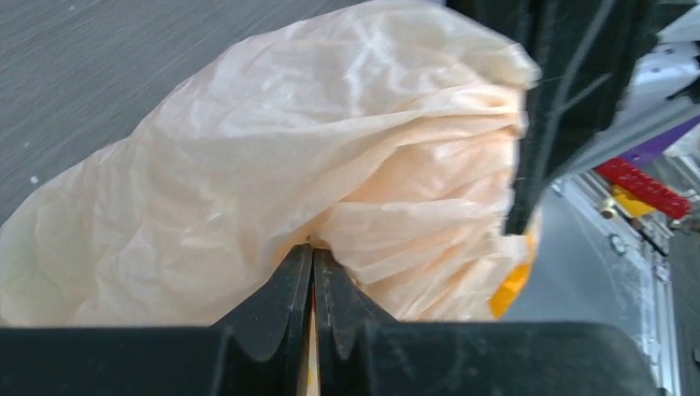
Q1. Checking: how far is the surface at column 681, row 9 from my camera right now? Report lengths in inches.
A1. 11.2 in.

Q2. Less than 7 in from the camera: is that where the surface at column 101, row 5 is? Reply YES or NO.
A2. NO.

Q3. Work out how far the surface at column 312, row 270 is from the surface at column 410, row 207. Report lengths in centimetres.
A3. 3.0 cm.

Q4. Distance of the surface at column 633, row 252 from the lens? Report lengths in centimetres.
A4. 81.2 cm.

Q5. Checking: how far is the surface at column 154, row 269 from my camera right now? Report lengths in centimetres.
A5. 13.2 cm.

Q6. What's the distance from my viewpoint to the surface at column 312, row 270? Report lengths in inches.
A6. 4.7 in.

